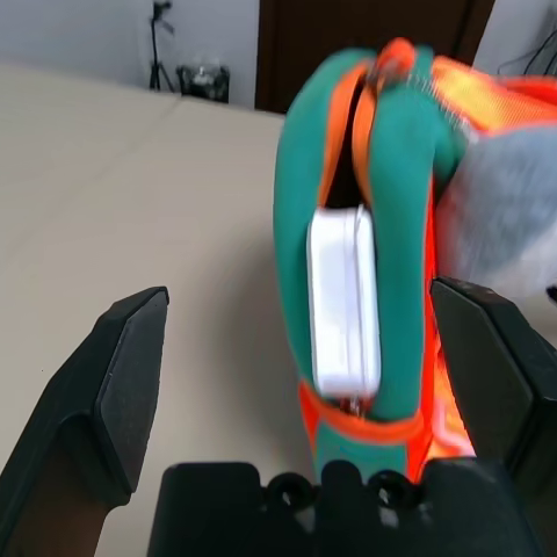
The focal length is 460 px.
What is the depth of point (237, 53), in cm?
210.0
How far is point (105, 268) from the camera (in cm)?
43.8
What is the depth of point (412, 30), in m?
1.729
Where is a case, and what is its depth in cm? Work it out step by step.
Location: (345, 302)
Edges: (338, 210), (348, 397)
Size in pixels = √((348 − 338)² + (397 − 210)²) = 187 px
Actual size ≈ 8.7 cm
Distance from the camera = focal length × actual size / size in pixels = 460 × 8.7 / 187 = 21.4 cm
